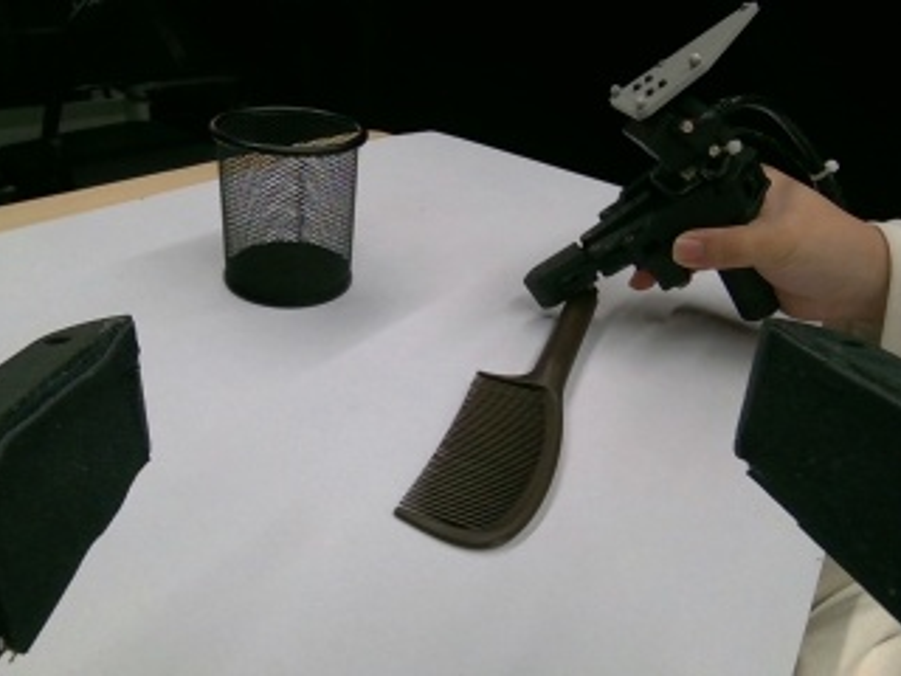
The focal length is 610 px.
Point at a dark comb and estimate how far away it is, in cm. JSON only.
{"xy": [480, 488], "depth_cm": 26.2}
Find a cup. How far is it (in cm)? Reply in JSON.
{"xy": [288, 249], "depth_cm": 35.4}
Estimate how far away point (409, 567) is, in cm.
22.8
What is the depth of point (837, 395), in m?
0.076
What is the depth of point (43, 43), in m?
1.551
